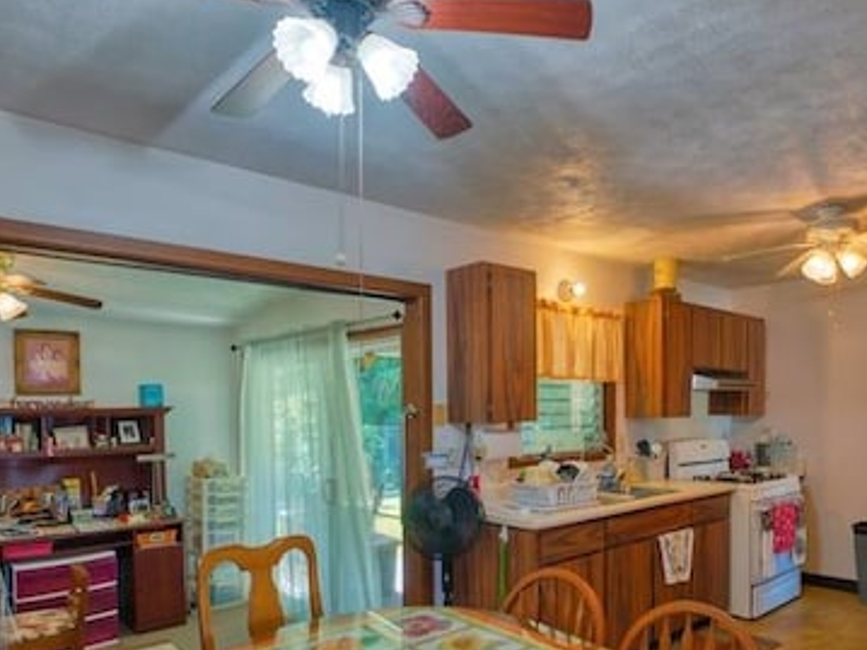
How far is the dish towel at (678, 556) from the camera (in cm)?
374.4
